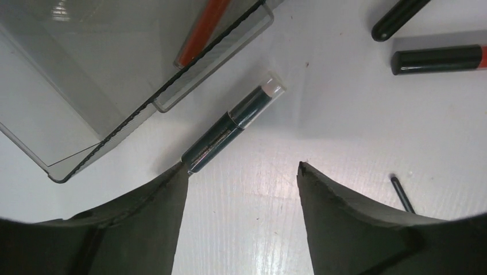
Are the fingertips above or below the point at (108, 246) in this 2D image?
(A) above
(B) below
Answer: A
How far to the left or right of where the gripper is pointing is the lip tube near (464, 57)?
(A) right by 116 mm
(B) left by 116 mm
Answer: A
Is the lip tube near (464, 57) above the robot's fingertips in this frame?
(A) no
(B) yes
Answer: B
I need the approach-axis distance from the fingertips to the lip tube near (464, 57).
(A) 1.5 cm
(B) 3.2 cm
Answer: B
